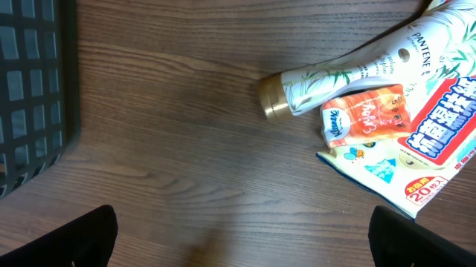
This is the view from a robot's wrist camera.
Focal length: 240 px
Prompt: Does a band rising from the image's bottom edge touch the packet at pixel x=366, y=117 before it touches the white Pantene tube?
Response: yes

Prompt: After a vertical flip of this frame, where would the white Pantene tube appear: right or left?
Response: right

